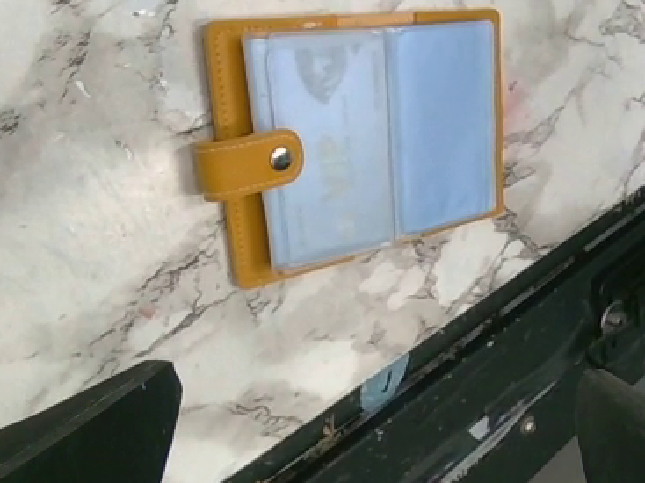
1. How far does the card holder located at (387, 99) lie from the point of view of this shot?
Roughly 29.8 centimetres from the viewpoint.
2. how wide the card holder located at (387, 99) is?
Looks like 9.9 centimetres.
